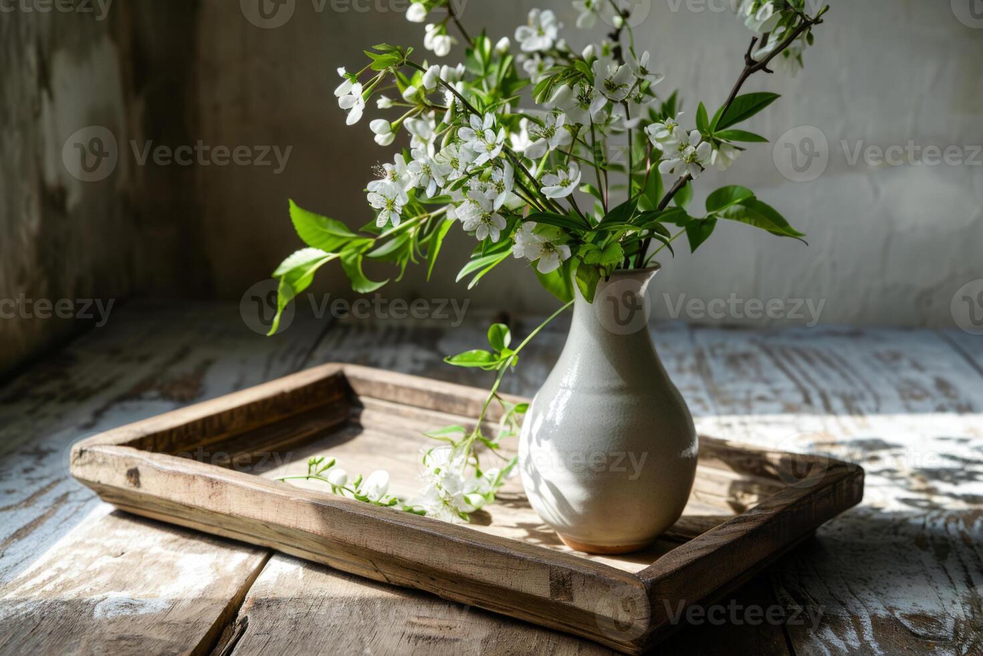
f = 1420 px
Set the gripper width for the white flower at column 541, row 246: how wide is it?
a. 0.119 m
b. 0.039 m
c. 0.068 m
b. 0.039 m

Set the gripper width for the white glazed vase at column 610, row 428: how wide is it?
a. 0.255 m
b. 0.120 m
b. 0.120 m

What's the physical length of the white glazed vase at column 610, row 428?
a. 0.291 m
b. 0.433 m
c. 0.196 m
c. 0.196 m

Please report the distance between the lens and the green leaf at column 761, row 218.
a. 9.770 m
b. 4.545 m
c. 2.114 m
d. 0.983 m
d. 0.983 m

